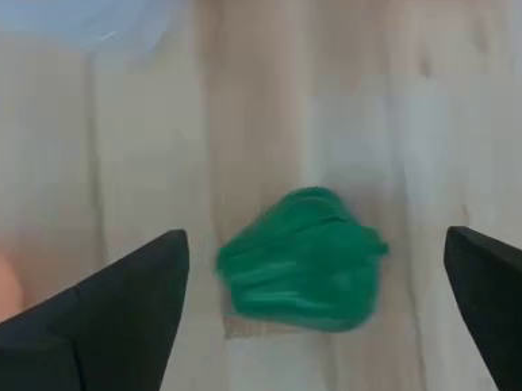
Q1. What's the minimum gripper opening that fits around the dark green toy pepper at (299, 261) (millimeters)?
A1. 47mm

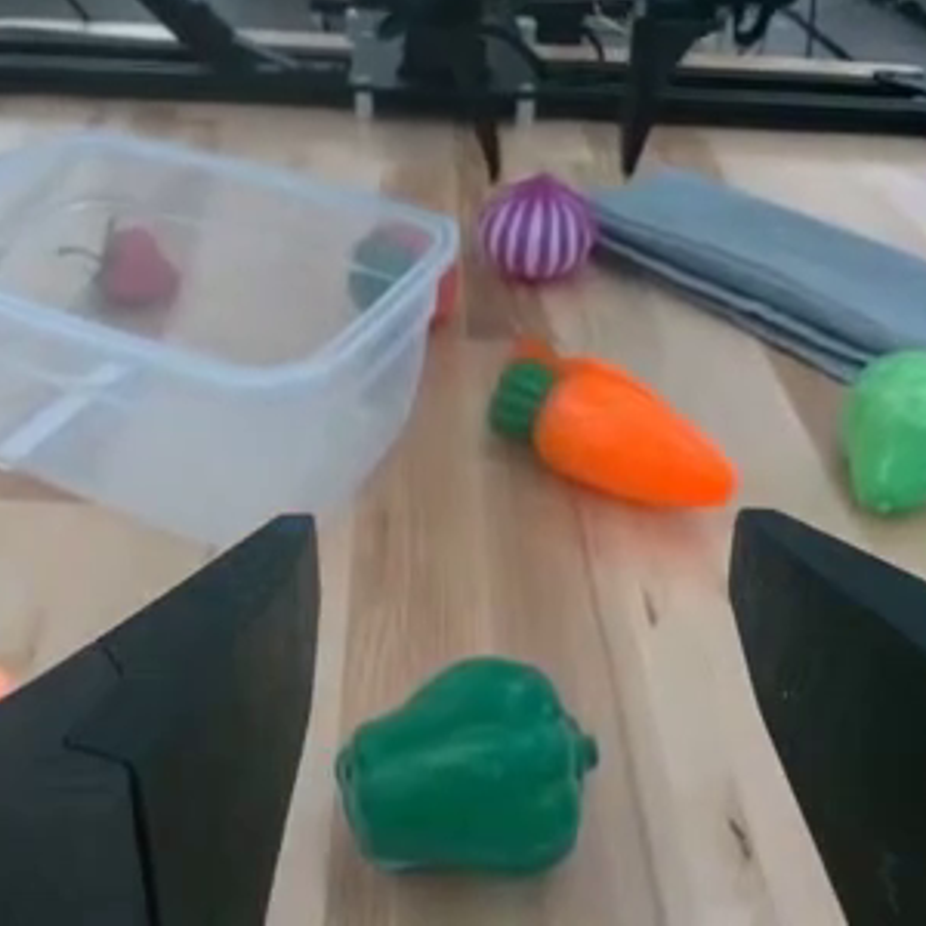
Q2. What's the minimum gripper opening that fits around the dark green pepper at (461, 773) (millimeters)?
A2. 58mm

